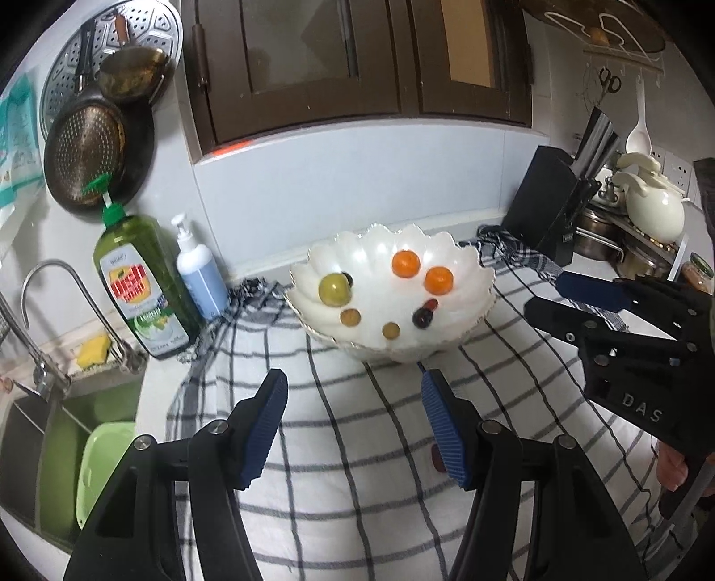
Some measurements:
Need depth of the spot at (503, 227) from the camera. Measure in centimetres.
about 53.9 centimeters

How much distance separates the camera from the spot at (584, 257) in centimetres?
about 47.4 centimeters

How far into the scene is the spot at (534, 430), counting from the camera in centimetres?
about 23.0 centimeters

